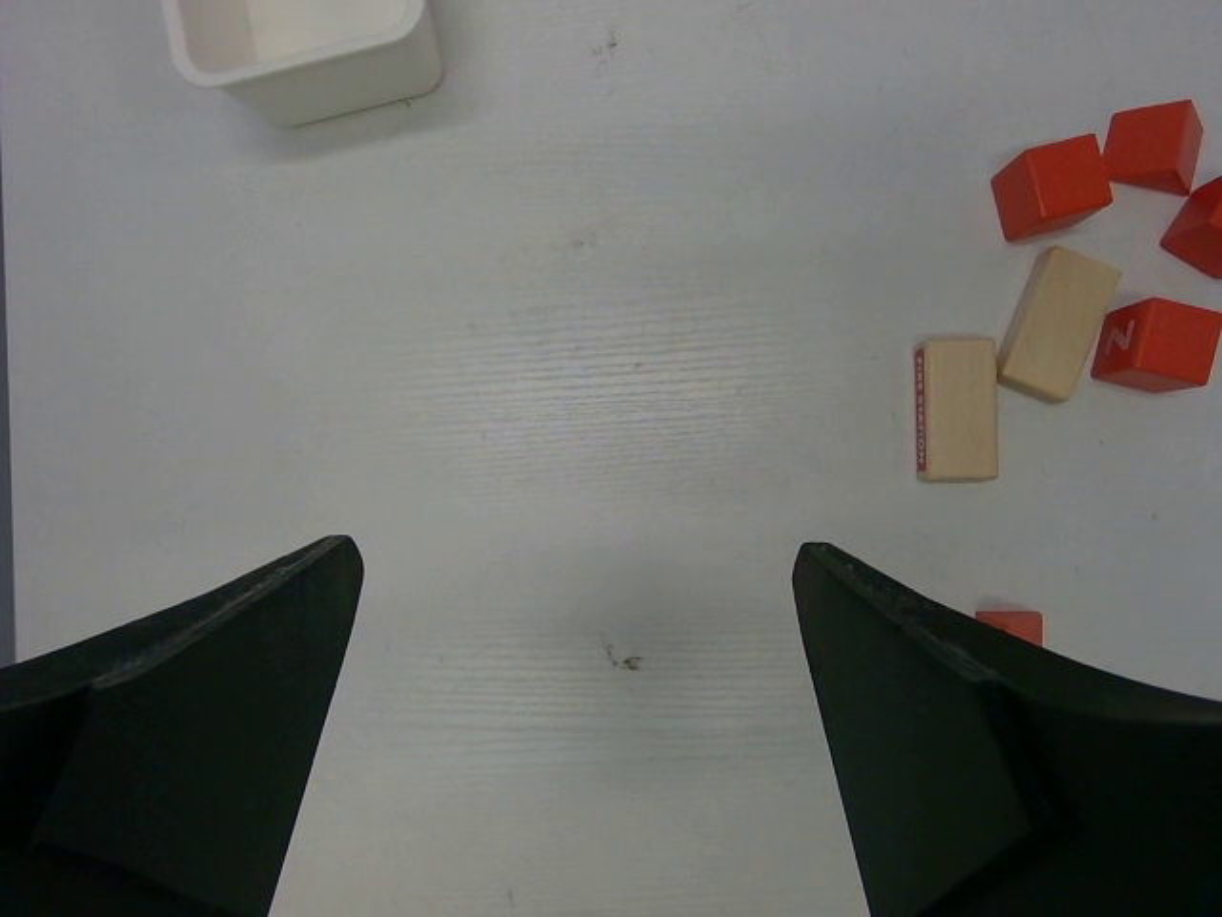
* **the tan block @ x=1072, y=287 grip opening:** 32 mm.
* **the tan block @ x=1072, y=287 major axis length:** 61 mm.
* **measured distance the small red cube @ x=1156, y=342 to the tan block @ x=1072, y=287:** 38 mm.
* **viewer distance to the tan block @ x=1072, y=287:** 307 mm.
